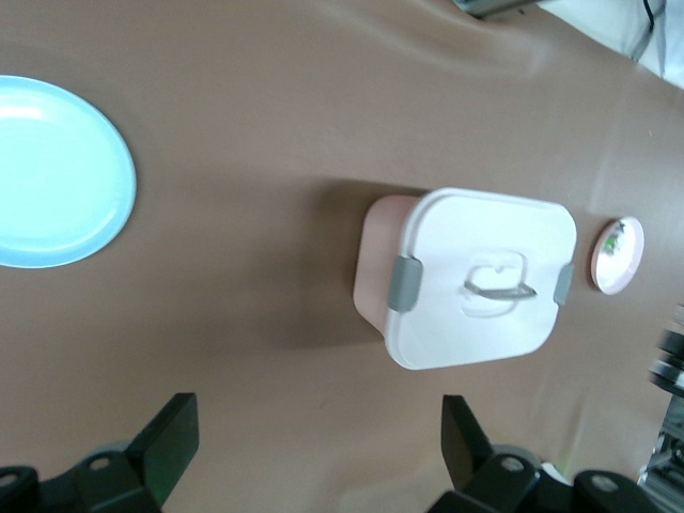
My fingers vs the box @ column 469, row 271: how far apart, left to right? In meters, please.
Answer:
Right: 0.172 m.
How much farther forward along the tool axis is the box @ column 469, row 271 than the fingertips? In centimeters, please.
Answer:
Around 38.1 cm.
